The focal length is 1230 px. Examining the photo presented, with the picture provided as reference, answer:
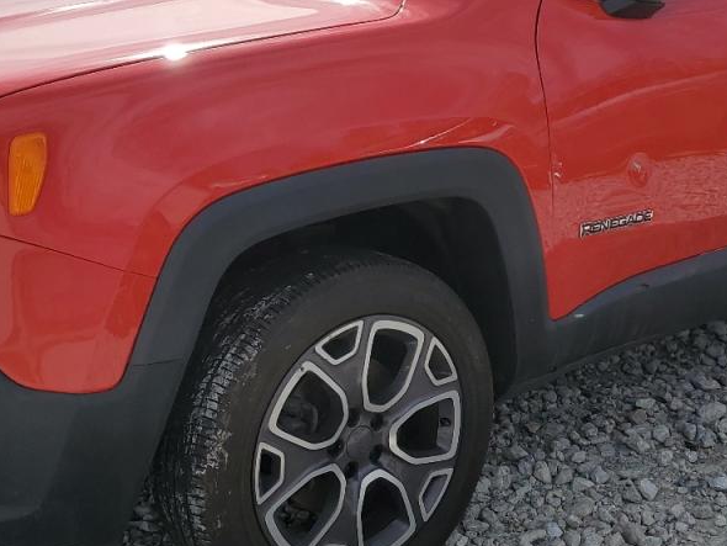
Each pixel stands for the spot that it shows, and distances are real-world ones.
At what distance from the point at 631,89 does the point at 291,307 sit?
1.05 metres

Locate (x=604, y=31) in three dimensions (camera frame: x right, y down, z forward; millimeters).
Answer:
(585, -586, 2949)

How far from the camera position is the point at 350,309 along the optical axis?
2.62 m

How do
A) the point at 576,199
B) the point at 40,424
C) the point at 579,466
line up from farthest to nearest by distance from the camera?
1. the point at 579,466
2. the point at 576,199
3. the point at 40,424

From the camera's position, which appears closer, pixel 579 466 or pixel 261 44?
pixel 261 44

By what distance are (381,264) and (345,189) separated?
230mm

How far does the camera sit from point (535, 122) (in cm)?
281

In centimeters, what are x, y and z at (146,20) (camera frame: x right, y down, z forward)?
(-49, -57, 278)

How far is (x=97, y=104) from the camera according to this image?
230 cm

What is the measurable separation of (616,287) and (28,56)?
1521mm

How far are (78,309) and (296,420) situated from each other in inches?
25.7

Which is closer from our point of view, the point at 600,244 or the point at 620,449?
the point at 600,244

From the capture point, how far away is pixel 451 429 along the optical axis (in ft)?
9.50

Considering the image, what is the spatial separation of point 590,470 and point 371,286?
1.19 meters

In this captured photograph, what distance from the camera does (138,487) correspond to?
252 centimetres

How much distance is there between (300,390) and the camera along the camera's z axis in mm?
2747

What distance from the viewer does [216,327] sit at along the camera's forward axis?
257cm

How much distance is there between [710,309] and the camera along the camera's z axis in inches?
133

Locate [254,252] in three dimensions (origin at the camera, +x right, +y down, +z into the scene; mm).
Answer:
(-236, -47, 2695)

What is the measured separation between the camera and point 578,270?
2.98 metres

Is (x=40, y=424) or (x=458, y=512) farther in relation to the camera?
(x=458, y=512)

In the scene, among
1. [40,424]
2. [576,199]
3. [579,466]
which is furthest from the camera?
[579,466]

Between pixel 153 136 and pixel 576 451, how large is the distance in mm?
1811
